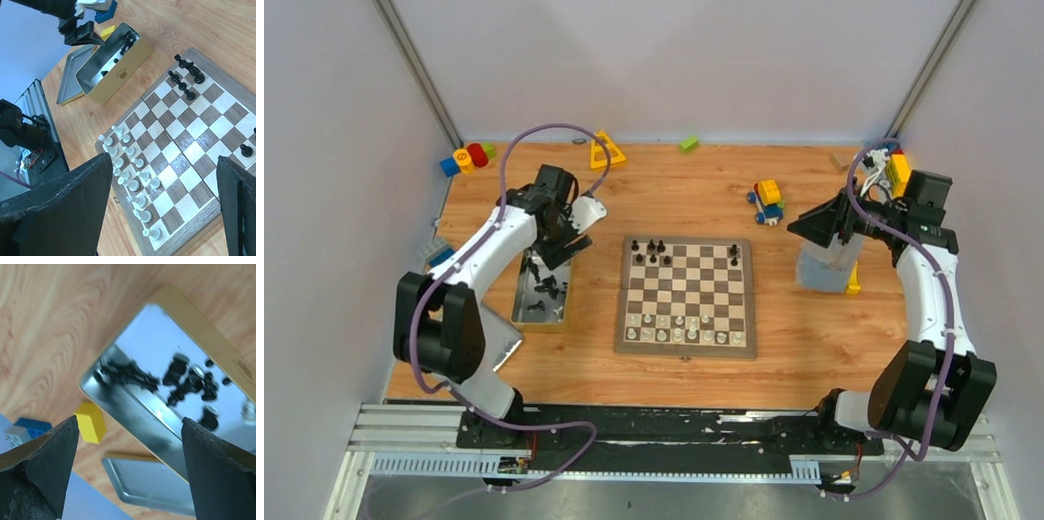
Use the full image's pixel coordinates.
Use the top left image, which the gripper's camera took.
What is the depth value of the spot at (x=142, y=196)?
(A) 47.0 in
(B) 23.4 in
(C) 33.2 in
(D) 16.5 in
D
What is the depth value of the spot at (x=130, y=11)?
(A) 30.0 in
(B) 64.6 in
A
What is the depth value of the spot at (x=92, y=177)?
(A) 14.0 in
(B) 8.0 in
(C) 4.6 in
C
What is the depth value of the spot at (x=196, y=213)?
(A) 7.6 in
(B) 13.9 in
B
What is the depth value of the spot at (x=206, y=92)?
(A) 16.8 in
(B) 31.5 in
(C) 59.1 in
A
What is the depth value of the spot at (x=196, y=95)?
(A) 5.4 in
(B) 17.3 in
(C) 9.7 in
B
